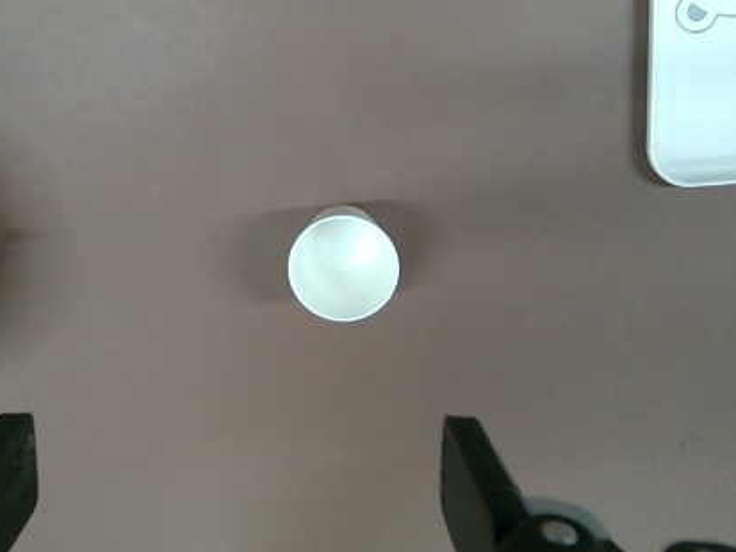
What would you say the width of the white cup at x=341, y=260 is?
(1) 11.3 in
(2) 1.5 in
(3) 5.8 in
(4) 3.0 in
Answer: (4)
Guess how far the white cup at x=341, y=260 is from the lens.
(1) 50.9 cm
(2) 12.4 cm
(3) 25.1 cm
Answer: (1)
